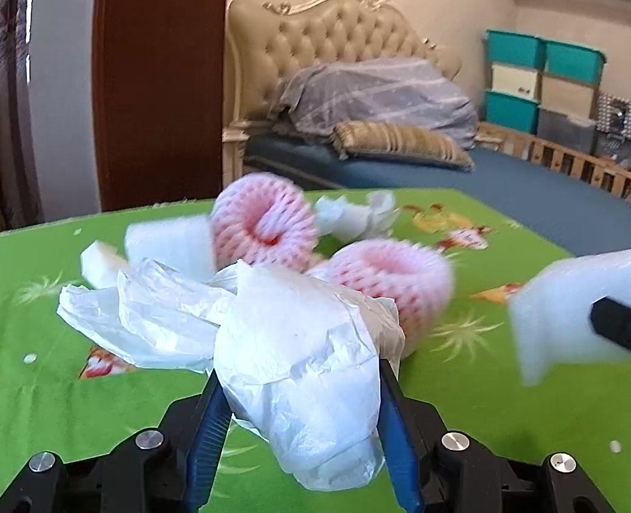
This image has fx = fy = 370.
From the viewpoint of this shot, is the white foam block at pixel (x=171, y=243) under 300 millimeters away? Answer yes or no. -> Yes.
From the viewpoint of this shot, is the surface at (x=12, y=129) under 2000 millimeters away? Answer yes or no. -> Yes.
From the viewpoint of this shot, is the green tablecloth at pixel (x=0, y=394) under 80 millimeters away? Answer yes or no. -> No.
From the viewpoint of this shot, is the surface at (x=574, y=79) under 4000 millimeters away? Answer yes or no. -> Yes.
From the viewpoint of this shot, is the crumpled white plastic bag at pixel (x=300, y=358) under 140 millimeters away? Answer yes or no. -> Yes.
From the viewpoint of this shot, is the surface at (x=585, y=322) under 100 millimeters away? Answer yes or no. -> No.
